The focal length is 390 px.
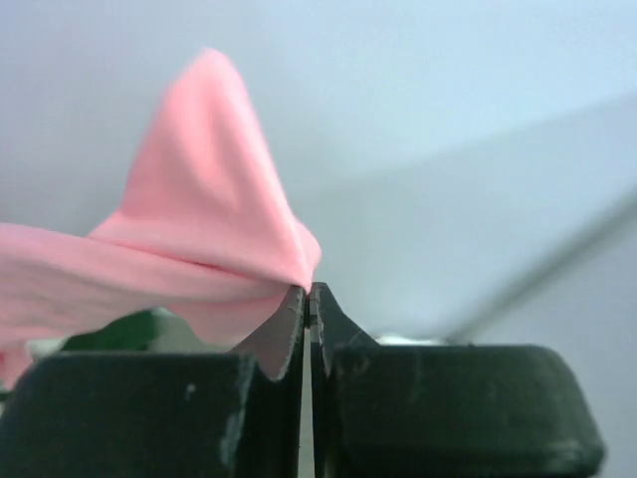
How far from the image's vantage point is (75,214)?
57.2 centimetres

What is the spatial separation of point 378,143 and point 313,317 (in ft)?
1.584

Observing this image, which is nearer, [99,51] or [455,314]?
[99,51]

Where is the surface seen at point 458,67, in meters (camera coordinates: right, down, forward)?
(0.176, -0.221, 0.493)

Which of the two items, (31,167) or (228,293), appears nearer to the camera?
(228,293)

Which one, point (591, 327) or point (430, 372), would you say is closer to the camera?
point (430, 372)

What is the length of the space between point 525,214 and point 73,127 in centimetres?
73.2

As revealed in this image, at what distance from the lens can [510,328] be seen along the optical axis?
96.6 cm

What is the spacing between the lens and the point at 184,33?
0.416m

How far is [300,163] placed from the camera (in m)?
0.561

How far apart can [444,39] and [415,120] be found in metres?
0.107

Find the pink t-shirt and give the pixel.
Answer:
(199, 229)

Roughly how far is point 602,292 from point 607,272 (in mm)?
42

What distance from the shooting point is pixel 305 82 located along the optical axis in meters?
0.474

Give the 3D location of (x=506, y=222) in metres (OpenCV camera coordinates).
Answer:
(0.350, -0.035, 0.729)

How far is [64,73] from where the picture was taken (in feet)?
1.395

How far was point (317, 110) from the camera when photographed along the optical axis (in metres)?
0.504

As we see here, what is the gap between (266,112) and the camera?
494 millimetres
